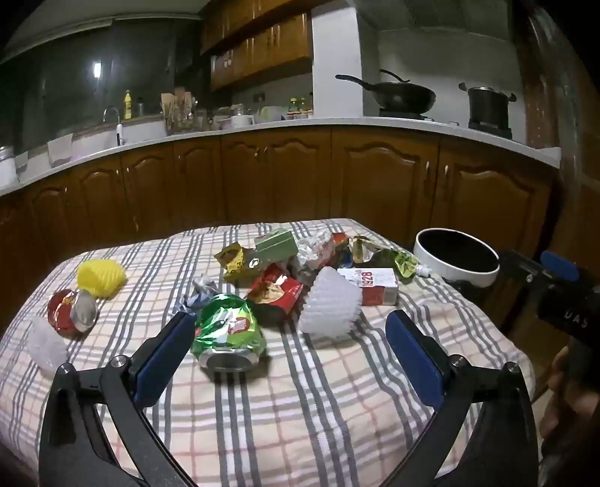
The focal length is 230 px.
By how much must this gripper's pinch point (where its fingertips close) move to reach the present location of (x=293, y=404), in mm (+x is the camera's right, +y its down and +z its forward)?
(4, 106, 43)

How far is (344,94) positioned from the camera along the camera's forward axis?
1044 mm

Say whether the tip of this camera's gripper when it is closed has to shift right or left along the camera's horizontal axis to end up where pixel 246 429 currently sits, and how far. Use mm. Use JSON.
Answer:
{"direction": "left", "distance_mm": 36}

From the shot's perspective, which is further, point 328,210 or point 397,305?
point 328,210

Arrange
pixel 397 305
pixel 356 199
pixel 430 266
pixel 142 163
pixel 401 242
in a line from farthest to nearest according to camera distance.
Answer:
pixel 142 163 > pixel 356 199 > pixel 401 242 > pixel 430 266 > pixel 397 305

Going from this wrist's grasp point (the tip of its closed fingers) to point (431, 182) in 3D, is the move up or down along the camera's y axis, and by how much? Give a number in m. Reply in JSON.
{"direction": "up", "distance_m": 0.260}

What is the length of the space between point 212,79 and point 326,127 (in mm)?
1619

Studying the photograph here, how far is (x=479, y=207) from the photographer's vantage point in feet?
1.896

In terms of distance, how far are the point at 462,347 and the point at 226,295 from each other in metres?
0.296

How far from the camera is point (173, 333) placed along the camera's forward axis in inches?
3.28

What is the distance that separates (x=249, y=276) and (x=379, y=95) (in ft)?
3.253

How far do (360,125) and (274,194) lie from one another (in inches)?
24.82

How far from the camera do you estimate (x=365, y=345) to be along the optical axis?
0.221m

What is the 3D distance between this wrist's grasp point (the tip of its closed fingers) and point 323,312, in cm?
10.2

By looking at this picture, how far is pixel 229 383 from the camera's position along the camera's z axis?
19.4 centimetres

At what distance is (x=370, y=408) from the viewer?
16.0 centimetres

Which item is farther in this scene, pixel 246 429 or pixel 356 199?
pixel 356 199

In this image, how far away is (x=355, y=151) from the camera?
2.782 ft

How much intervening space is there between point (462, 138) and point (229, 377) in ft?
2.828

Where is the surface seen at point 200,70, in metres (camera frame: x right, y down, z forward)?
(-0.865, -1.739, 1.668)

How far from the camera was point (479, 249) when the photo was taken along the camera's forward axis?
40.0cm

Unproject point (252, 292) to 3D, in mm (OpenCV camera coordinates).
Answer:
(-43, 52, 266)

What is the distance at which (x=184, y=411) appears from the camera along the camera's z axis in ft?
0.521

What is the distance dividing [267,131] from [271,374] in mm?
1191

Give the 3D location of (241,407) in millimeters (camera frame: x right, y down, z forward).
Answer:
(-43, 146, 171)

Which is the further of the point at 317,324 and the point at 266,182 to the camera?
the point at 266,182

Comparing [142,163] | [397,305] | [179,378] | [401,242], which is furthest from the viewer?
[142,163]
